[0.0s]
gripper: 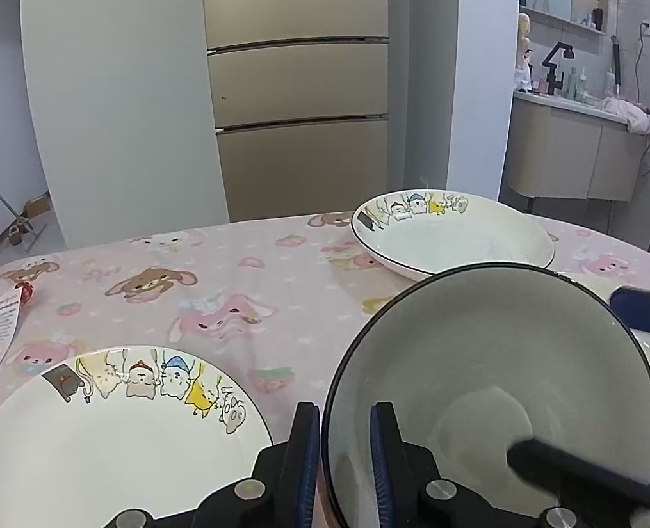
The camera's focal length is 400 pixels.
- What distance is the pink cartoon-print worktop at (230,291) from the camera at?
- Close to 34.3 cm.
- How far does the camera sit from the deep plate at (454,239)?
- 41.5 cm from the camera.
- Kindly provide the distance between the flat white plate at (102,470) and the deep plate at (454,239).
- Approximately 38.9 cm.
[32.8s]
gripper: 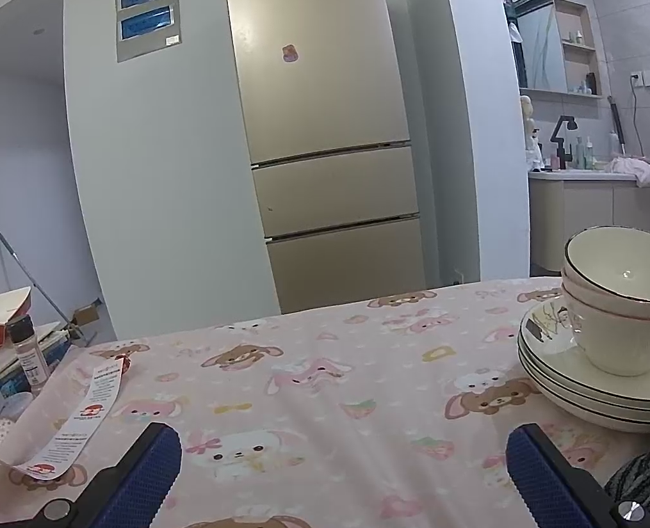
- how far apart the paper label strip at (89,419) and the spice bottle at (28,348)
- It comes to 15.8 cm.
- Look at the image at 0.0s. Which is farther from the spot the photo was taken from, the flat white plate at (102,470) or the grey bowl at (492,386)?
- The flat white plate is deeper.
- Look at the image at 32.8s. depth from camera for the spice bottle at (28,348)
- The depth is 40.1 cm.
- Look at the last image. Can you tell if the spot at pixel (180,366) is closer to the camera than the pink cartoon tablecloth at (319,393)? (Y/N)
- N
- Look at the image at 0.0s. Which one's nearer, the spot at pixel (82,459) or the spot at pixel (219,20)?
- the spot at pixel (82,459)
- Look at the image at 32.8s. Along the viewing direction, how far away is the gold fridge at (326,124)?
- It's roughly 121.3 cm from the lens.
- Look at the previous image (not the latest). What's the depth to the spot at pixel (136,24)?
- 127.3 cm, roughly.
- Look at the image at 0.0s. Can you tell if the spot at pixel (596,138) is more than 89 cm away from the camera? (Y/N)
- Y
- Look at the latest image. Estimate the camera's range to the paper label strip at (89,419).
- Depth: 34.5 cm.
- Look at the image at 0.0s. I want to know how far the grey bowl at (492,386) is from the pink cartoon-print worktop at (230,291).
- About 25.7 cm apart.
